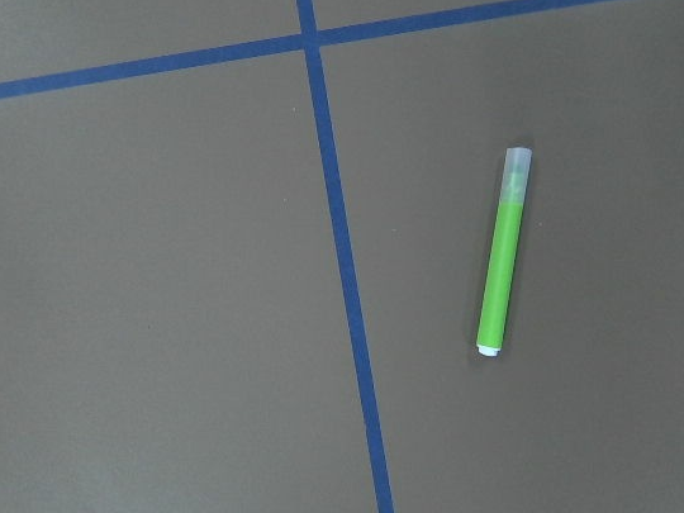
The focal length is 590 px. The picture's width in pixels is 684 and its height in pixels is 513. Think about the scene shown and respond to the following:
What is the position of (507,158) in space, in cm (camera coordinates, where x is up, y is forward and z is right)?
(6.2, 38.3, 10.6)

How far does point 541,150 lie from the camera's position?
39.3cm

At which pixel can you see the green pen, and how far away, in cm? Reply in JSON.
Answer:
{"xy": [500, 256], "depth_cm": 38.0}

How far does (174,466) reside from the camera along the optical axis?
38.5 cm

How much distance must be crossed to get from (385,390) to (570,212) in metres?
0.17

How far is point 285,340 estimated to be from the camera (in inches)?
15.26

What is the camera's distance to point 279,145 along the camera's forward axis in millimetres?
386

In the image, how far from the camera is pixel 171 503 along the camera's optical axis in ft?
1.26

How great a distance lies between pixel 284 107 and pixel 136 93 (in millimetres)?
97

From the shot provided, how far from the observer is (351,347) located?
38.9 centimetres

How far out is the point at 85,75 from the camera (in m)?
0.38

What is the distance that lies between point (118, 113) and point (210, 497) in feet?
0.86

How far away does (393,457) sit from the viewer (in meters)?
0.39

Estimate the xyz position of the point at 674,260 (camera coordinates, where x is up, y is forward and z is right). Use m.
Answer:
(-0.003, 0.397, 0.220)

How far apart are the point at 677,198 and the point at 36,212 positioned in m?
0.42
